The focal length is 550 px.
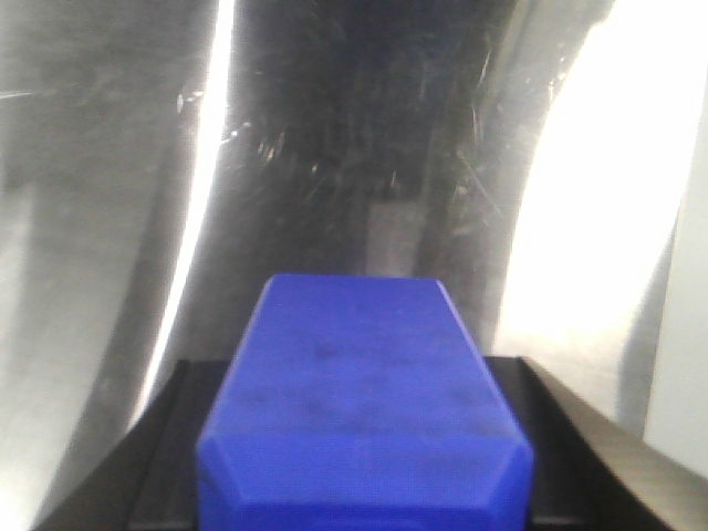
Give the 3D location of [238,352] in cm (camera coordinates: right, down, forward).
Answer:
(-1.9, 1.7, 9.0)

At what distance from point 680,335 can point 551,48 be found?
0.13 metres

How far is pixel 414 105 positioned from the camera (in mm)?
238

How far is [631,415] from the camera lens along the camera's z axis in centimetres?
22.5

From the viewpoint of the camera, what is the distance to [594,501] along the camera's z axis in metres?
0.07

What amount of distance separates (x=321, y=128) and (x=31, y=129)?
0.394 feet

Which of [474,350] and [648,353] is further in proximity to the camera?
[648,353]

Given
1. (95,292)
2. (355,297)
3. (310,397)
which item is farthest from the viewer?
(95,292)

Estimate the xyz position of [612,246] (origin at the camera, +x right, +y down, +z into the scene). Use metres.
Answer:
(0.110, 0.000, 0.234)

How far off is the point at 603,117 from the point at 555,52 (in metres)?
0.04

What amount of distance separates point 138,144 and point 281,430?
0.635 ft

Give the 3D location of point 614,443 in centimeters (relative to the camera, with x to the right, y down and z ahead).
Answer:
(3.7, 2.8, 7.9)

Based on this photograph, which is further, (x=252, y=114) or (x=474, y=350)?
(x=252, y=114)

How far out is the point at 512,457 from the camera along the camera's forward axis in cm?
6.5

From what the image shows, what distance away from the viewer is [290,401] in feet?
0.25

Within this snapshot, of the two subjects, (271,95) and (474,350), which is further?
(271,95)

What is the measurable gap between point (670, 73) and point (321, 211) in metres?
0.17

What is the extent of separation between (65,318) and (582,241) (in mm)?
217

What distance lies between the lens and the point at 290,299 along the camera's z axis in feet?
0.35

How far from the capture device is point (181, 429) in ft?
0.29

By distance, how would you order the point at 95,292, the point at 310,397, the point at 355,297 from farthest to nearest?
the point at 95,292 → the point at 355,297 → the point at 310,397

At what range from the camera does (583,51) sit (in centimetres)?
24.2

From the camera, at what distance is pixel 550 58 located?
242 millimetres
